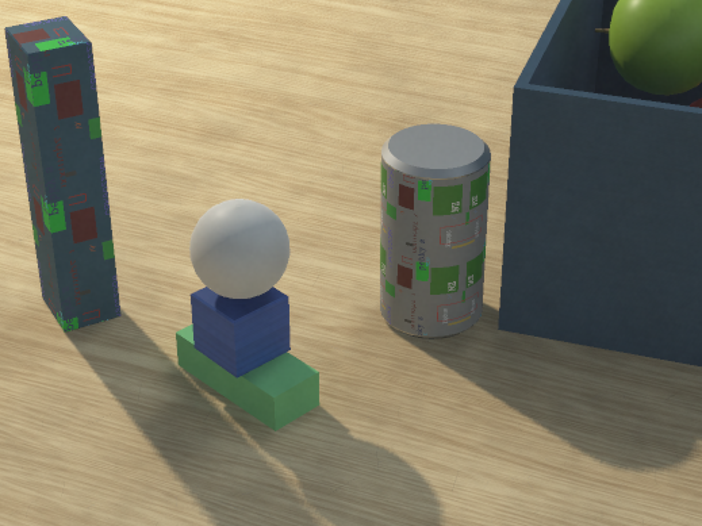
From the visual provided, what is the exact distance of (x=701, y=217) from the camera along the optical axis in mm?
822

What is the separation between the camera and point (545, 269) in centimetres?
87.5

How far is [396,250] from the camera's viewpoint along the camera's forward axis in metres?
0.872

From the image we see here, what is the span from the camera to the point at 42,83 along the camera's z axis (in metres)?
0.818

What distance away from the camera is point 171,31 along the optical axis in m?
1.305

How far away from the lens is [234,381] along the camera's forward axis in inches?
32.97

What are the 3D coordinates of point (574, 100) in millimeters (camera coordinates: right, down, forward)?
(127, -92, 810)

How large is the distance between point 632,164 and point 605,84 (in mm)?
312

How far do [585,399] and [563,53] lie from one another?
23.3 centimetres

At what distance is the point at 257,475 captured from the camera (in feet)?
2.604

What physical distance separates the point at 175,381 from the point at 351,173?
0.278 m

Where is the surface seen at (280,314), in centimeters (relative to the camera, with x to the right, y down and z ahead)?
(-4.1, 3.0, 83.0)

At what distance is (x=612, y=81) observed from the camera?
111.4 cm

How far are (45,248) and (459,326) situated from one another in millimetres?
261

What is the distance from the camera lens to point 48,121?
2.726ft

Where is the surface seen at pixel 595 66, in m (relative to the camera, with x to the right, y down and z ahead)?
(0.190, -0.152, 1.104)
